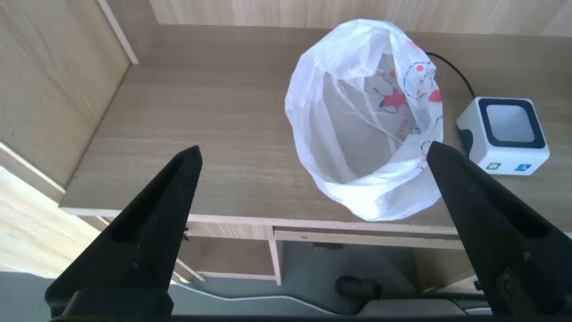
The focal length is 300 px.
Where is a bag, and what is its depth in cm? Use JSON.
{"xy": [364, 106], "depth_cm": 54.5}
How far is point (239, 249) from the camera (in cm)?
100.4
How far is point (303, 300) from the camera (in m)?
1.01
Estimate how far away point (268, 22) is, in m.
0.68
